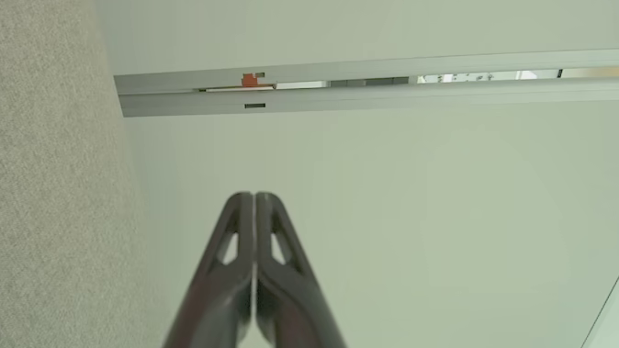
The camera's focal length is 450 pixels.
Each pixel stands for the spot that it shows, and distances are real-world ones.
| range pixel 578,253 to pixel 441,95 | 17.9 inches |
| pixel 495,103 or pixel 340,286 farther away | pixel 340,286 |
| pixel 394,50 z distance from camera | 28.2 inches |
